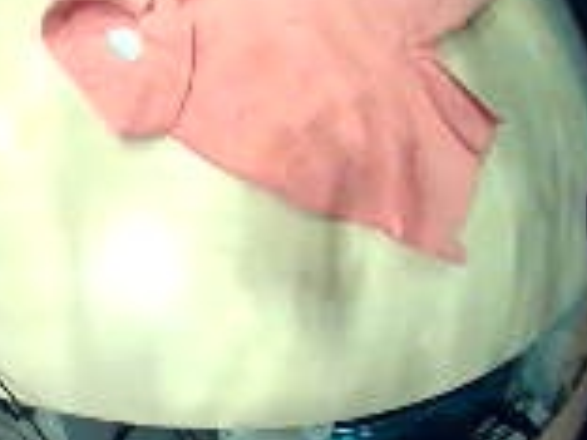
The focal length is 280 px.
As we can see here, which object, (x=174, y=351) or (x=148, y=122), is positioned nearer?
(x=148, y=122)

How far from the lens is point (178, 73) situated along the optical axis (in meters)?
0.209

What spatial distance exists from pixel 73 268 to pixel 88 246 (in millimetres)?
31

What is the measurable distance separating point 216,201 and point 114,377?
0.698 ft

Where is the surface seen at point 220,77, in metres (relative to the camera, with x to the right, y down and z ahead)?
(-0.049, -0.119, 0.222)

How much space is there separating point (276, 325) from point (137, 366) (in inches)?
5.61

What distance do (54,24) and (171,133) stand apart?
17.6 cm

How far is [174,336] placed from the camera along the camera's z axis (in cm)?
23.6

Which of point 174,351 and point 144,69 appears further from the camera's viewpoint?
point 174,351

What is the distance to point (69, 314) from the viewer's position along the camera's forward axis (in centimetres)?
21.2

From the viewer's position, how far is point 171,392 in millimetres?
240

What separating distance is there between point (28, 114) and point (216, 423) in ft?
1.273

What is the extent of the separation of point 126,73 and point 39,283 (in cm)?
23.9

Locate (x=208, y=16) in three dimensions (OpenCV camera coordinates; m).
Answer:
(-0.051, -0.178, 0.217)

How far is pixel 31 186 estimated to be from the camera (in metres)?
0.194

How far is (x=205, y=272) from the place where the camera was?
23.6cm

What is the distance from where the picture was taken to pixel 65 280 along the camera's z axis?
210mm

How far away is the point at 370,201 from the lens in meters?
0.250

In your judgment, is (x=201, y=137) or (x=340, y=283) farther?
(x=340, y=283)

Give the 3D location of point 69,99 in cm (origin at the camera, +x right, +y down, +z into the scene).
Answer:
(-19.6, -12.6, 19.9)

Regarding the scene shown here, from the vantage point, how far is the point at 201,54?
0.218m
